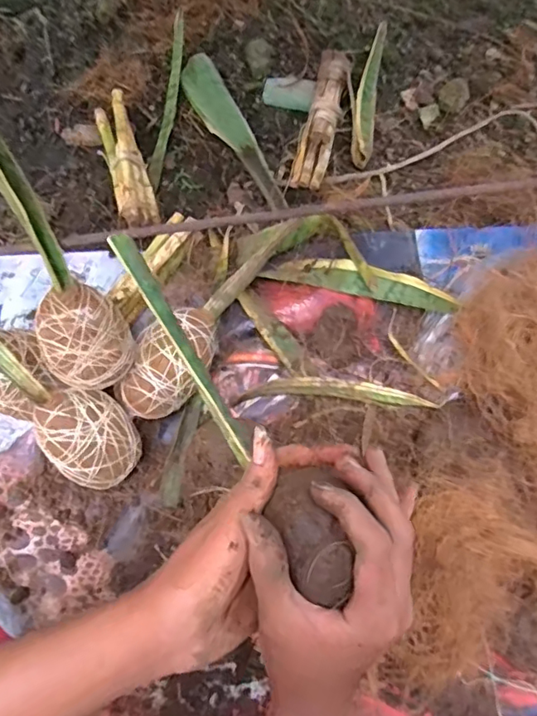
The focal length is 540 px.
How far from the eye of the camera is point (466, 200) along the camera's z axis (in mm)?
530

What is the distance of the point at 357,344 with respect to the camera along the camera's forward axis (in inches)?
19.77

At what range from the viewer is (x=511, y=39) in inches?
22.85

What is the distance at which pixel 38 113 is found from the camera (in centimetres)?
58.6

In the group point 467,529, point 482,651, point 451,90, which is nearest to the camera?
point 467,529

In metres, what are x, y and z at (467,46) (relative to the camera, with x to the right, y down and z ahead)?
(0.214, -0.334, 0.583)

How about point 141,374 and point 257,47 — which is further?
point 257,47

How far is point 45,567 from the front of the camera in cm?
47.5

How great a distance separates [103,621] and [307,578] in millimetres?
106

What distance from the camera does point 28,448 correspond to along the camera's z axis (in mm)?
492

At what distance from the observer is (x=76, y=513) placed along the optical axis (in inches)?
19.06

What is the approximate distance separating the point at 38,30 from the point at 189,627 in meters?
0.64

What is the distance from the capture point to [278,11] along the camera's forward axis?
0.59m

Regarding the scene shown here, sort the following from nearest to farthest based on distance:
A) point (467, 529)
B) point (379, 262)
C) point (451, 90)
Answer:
point (467, 529) → point (379, 262) → point (451, 90)

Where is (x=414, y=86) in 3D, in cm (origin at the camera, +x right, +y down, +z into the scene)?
(15.4, -28.6, 57.3)

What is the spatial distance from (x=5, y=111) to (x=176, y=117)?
189 millimetres

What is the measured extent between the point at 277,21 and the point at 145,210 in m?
0.27

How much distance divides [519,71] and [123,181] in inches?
16.72

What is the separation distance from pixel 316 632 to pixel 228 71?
0.55 m

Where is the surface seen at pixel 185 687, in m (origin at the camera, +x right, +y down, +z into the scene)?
(-0.068, 0.271, 0.447)

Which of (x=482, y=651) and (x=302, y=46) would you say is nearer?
(x=482, y=651)

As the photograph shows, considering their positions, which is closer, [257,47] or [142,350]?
[142,350]

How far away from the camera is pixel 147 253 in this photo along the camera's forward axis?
510mm
